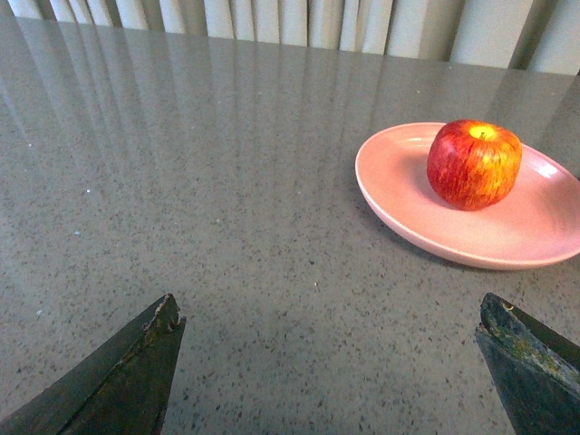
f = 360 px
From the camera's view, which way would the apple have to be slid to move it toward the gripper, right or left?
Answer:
left
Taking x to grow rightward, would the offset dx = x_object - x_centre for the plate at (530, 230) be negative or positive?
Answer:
positive
